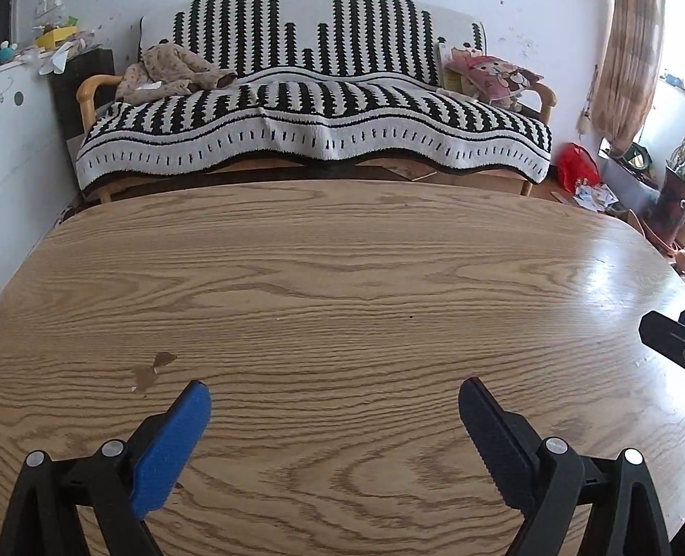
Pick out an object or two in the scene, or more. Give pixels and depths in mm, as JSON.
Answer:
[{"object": "oval wooden desk", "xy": [330, 321], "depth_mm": 246}]

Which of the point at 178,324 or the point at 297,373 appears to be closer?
the point at 297,373

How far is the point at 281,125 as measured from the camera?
2.556 ft

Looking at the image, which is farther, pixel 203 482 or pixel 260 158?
pixel 260 158

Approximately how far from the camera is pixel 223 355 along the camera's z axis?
8.44 inches

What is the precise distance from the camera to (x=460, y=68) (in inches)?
42.36

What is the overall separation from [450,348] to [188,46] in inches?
57.72

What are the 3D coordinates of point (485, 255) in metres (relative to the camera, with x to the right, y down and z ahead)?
(0.160, -0.026, 0.327)

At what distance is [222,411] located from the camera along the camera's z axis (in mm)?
182

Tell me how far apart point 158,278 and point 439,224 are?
0.316 metres

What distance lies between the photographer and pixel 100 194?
774 millimetres

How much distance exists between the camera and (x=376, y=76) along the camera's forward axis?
3.739 ft

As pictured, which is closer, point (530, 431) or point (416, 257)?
point (530, 431)

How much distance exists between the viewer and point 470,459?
167 mm

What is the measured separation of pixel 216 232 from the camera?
12.80 inches

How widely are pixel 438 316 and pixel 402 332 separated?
3.9 centimetres

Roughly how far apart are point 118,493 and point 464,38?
1736 mm

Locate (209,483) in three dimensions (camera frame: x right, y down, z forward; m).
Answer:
(-0.078, 0.121, 0.145)
